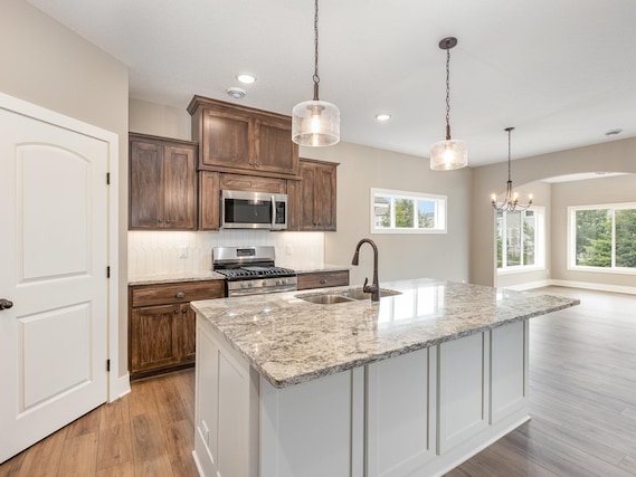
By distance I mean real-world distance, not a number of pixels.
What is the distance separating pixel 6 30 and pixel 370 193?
4418 mm

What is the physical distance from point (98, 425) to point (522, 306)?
294 centimetres

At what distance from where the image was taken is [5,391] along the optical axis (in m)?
2.09

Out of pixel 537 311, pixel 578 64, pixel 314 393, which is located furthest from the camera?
pixel 578 64

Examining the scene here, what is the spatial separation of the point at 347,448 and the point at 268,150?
3.23 meters

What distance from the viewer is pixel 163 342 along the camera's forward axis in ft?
10.5

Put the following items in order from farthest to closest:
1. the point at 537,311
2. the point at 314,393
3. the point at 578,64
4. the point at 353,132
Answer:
the point at 353,132 → the point at 578,64 → the point at 537,311 → the point at 314,393

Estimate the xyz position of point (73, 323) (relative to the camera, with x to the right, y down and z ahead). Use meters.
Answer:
(-1.75, 0.61, 2.51)

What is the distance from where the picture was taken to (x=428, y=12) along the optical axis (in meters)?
2.19

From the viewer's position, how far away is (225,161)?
371cm

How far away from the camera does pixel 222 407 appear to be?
5.26 ft

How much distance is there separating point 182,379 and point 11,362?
1.35 m

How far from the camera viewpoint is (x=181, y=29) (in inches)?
96.0

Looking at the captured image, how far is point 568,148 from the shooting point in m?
5.44

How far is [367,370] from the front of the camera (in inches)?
60.9

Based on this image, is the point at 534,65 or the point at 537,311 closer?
the point at 537,311

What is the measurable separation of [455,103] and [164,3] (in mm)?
2886

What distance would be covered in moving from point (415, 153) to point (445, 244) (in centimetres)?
190

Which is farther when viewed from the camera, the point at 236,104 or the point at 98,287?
the point at 236,104

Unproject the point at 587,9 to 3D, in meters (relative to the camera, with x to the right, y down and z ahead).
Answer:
(1.73, -1.47, 2.14)

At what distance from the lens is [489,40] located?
2486mm

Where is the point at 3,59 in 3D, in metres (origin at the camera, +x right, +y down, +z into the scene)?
(-1.84, -1.05, 2.07)

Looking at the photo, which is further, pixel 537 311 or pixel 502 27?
pixel 502 27
